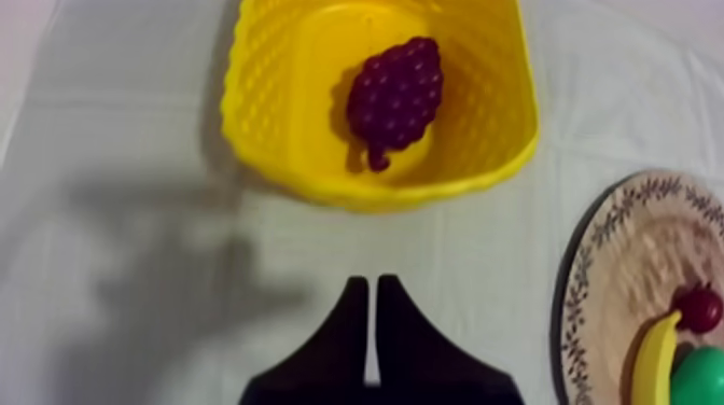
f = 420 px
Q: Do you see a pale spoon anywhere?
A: no
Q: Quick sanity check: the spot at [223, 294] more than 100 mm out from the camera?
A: yes
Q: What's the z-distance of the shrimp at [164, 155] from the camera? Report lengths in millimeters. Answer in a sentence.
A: No shrimp in view, so I can't say.
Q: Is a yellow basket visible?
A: yes
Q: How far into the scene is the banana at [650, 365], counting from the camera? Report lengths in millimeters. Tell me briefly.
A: Roughly 299 mm from the viewpoint.
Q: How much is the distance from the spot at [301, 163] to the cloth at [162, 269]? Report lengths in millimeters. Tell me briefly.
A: Around 144 mm, point to point.
